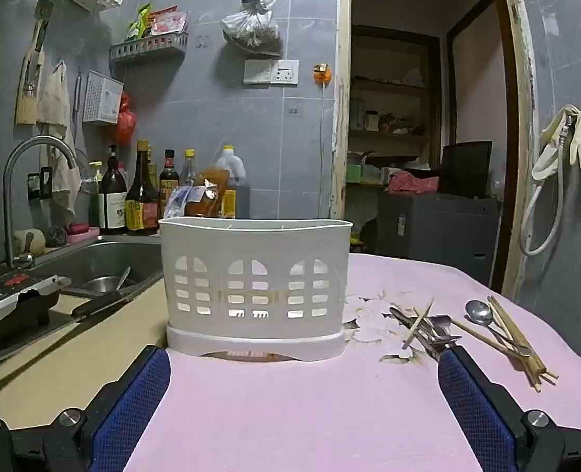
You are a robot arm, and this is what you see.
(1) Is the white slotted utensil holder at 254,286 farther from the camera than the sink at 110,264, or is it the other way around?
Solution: The sink.
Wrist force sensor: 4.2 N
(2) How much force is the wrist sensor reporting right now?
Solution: 4.2 N
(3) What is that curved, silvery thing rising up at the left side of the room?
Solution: It is a kitchen faucet with a tall, arched neck.
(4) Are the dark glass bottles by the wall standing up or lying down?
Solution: Standing upright.
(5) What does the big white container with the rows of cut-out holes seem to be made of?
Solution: It looks like it is made of plastic.
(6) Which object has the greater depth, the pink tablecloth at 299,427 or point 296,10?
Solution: Point 296,10.
